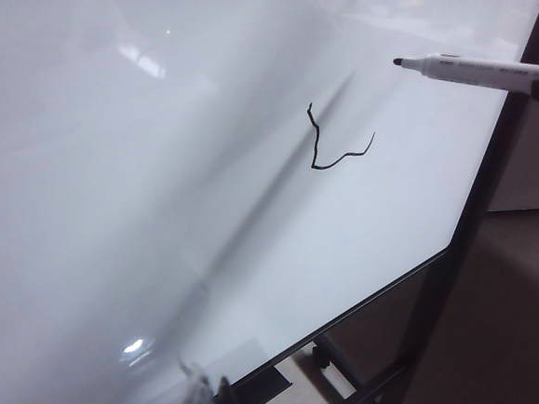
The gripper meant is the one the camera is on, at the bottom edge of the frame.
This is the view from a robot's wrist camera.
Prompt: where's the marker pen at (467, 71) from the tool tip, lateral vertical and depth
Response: Right by 0.130 m / up by 0.038 m / forward by 0.191 m

